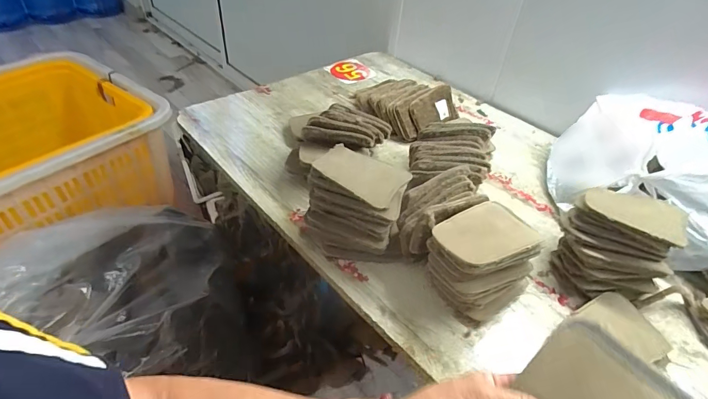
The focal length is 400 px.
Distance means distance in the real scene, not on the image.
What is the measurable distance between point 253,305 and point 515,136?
0.695m

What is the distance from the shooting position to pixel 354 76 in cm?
102.9

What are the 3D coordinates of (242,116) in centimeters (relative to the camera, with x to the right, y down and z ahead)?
(-23.4, -17.4, 82.8)

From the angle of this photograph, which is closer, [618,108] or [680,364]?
[680,364]

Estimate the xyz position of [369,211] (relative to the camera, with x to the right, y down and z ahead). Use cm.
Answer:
(1.9, 1.4, 48.8)

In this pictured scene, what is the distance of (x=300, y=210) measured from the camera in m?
0.631

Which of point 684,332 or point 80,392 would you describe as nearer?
point 80,392

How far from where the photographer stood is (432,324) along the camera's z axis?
49.0 centimetres

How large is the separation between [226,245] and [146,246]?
17.5cm

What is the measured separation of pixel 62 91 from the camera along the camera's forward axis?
56.74 inches

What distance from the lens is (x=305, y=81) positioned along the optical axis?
0.980 m

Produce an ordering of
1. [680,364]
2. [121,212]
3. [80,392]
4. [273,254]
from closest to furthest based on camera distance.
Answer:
[80,392], [680,364], [121,212], [273,254]

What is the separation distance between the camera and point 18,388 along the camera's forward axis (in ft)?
0.620

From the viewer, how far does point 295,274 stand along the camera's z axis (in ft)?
3.499

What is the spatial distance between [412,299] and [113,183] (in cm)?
92.5

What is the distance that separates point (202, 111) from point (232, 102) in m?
0.065

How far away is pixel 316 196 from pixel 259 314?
0.531 metres

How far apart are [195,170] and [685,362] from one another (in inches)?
50.13

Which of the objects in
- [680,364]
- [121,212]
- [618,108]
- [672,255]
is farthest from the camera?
[121,212]

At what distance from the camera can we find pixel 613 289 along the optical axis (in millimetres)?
528

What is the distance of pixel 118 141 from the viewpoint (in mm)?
1026

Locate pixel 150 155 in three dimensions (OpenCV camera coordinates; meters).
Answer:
(-0.590, -0.126, 1.149)

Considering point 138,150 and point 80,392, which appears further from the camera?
point 138,150
